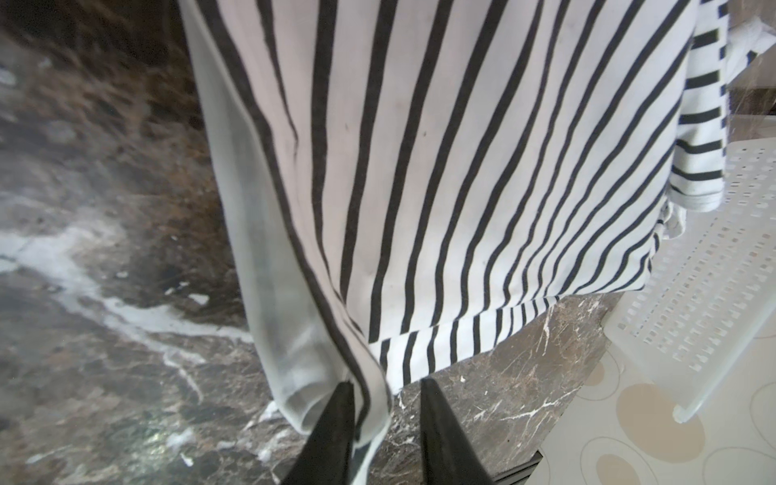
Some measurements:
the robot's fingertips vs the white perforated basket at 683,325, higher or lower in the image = lower
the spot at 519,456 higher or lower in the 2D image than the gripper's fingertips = lower
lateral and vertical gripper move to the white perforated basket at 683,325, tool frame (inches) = 13.1 right; 5.1 down
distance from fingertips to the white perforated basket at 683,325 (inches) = 15.6
